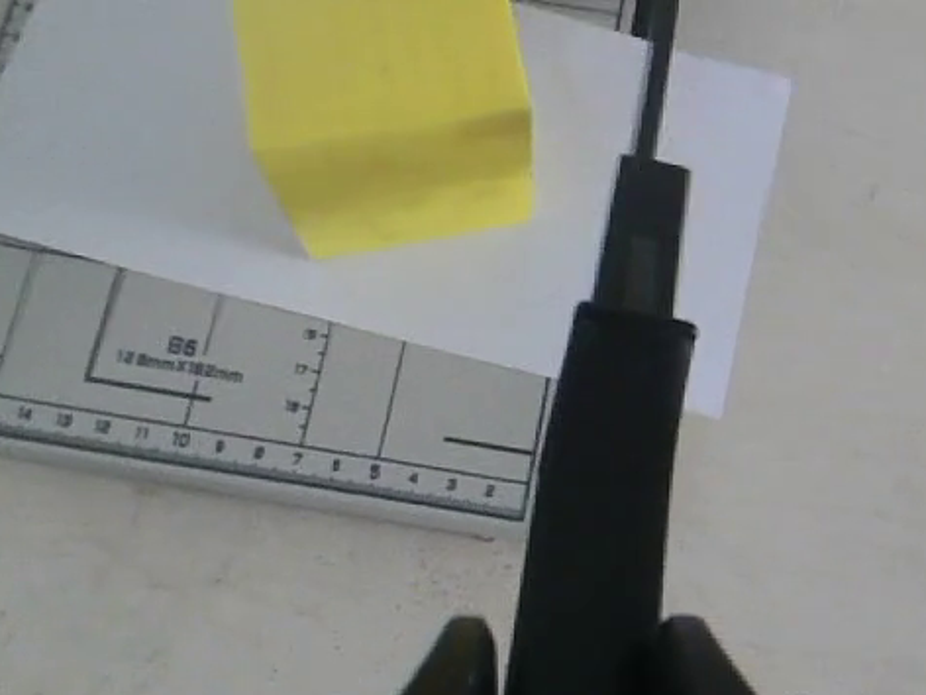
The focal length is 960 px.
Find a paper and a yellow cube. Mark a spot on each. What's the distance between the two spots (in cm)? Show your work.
Paper: pixel (110, 156), depth ≈ 26.6 cm
Yellow cube: pixel (389, 106), depth ≈ 20.8 cm
Offset across the image ≈ 8.7 cm
Depth offset = 26.6 - 20.8 = 5.8 cm
Total distance = sqrt(offset across the image^2 + depth offset^2) = sqrt(8.7^2 + 5.8^2) = 10.5 cm
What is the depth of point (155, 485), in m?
0.284
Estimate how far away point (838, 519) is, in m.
0.290
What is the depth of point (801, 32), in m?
0.327
